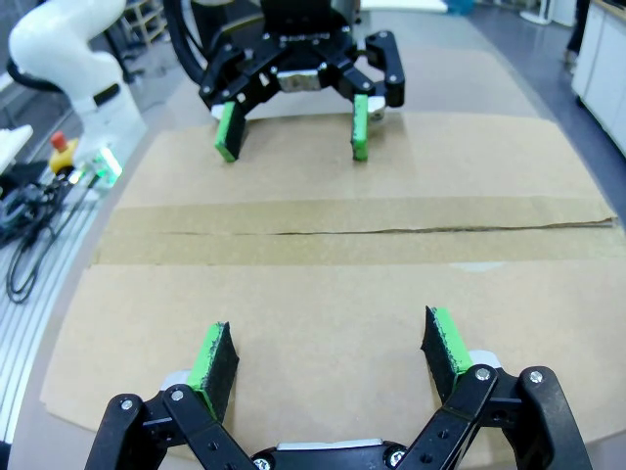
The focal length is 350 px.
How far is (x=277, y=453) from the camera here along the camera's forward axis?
72 mm

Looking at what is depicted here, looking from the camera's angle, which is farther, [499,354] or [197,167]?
[197,167]

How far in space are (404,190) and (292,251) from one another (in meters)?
0.076

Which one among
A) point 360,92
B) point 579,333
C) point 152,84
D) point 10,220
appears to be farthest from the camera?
point 152,84

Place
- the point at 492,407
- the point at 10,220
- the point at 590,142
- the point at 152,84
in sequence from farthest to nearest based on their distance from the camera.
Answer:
the point at 152,84 > the point at 590,142 > the point at 10,220 > the point at 492,407

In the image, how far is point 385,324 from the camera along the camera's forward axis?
0.154 m

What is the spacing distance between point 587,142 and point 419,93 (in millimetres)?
1943

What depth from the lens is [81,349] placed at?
157mm

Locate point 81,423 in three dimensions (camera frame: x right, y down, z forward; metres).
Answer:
(-0.112, 0.087, 0.131)

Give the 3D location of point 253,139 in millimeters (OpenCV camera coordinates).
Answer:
(-44, -77, 255)

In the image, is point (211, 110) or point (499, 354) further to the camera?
point (211, 110)

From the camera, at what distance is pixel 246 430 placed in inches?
5.11

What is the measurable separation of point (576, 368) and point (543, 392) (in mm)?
79

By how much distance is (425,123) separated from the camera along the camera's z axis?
0.248 metres

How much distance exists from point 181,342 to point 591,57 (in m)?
2.813

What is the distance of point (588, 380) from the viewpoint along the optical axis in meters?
0.119

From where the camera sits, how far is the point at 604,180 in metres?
1.447

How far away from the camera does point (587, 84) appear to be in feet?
5.925

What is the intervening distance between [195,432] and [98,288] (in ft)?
0.473

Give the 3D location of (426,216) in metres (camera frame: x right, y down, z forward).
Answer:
(0.063, -0.014, 0.191)

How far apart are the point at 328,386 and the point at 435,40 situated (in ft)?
10.519

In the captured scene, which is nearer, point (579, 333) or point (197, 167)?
point (579, 333)

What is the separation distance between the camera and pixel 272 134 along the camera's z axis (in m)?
0.256
